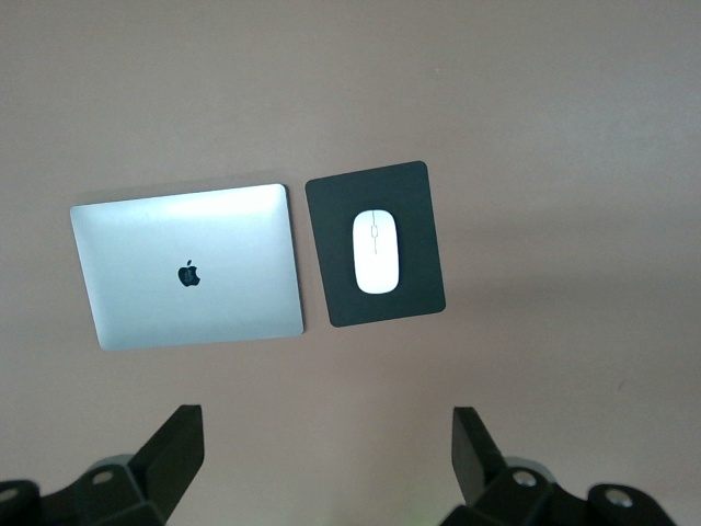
estimated 3D distance, the spot at (x=618, y=102) to the spot at (x=255, y=192) (m):
0.48
estimated depth of the spot at (x=618, y=102) (m):
0.53
the spot at (x=255, y=192) camera range (m):
0.57
the spot at (x=269, y=209) depth estimate (m):
0.57
sensor-to-spot at (x=337, y=269) distance (m):
0.59
